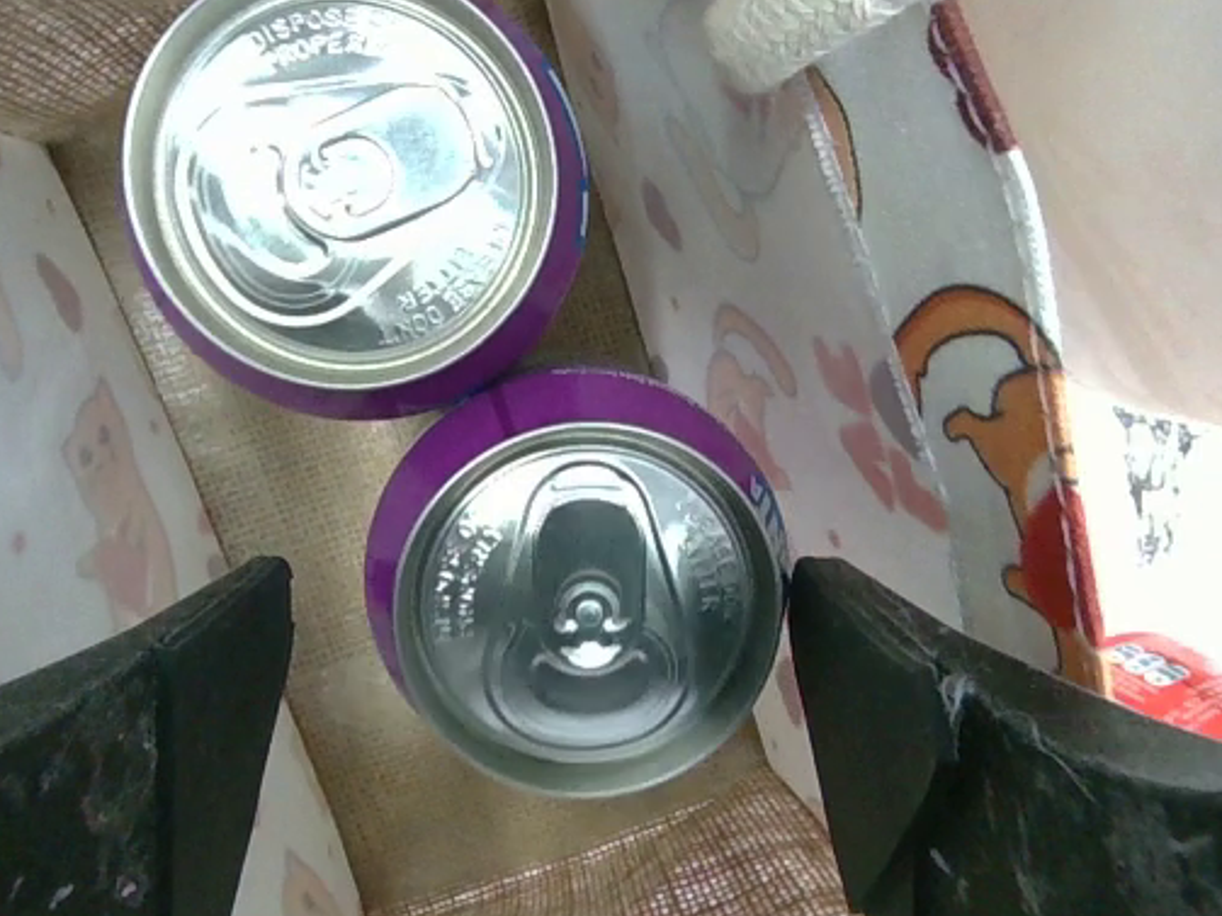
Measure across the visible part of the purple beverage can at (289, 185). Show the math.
Physical span ≈ 5.9 cm
Edge pixels: (125, 185), (586, 185)
Apparent span = 586 - 125 = 461 px
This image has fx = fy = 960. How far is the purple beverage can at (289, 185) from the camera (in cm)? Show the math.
Depth = focal length * physical span / apparent span = 960 * 5.9 / 461 = 12.3 cm
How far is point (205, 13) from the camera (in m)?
0.114
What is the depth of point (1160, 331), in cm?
12.8
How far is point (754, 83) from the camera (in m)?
0.114
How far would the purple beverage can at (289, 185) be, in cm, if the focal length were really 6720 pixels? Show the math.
Depth = focal length * physical span / apparent span = 6720 * 5.9 / 461 = 86.0 cm
